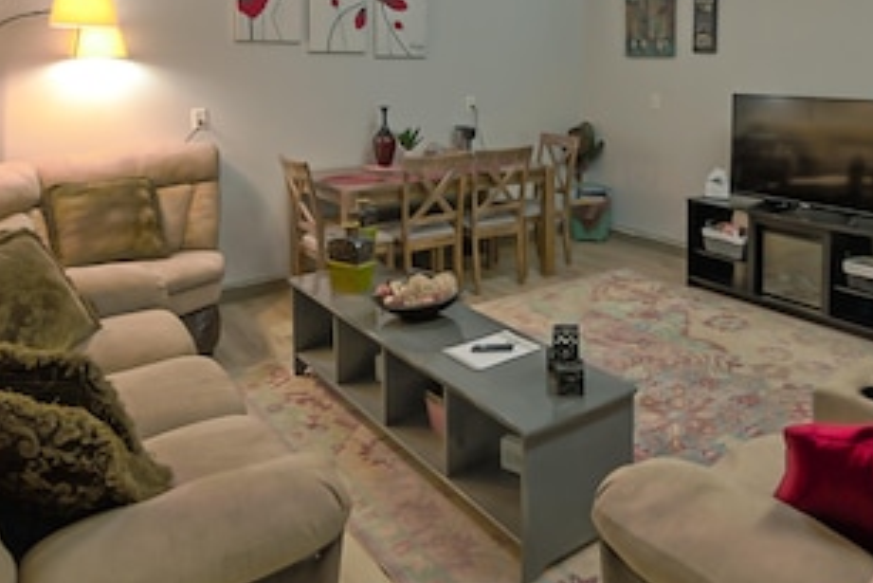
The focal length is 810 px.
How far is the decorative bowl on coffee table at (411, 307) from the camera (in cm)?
296.5
